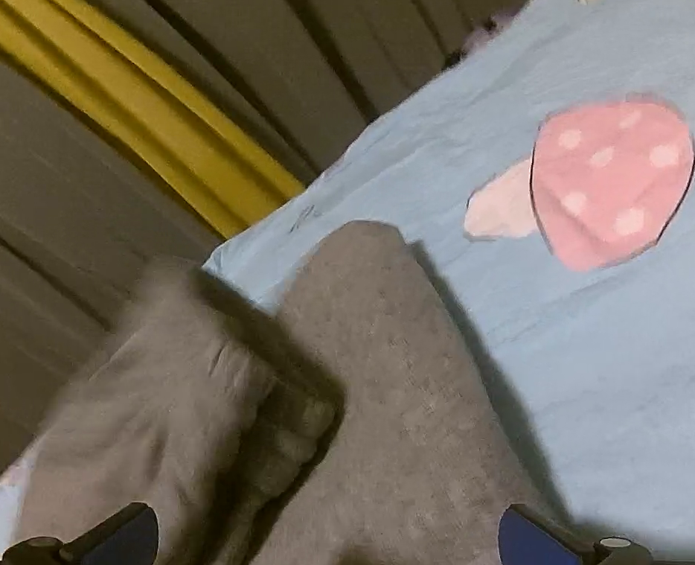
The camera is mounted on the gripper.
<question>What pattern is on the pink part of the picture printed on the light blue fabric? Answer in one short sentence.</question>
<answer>It has pale, rounded spots.</answer>
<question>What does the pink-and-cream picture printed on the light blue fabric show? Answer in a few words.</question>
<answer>A mushroom</answer>
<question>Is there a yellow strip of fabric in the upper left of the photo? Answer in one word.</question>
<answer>Yes</answer>
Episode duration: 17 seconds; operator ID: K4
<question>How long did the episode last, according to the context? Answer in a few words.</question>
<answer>17 seconds</answer>
<question>Is the point at [434, 100] located more distant from the camera compared to the spot at [394, 439]? Return a boolean.</question>
<answer>True</answer>
